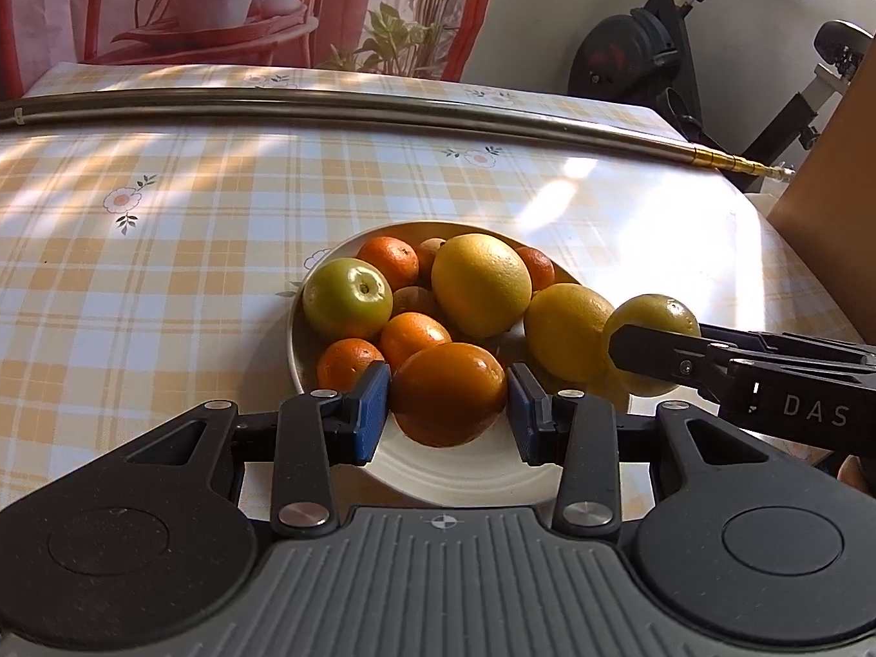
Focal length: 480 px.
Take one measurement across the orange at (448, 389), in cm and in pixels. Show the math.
Actual span ≈ 3.3 cm
Endpoints: (448, 341), (448, 447)
Span in pixels = 447 - 341 = 106 px
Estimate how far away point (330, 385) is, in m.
0.22
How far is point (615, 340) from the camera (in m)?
0.19
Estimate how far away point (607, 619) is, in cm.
4.0
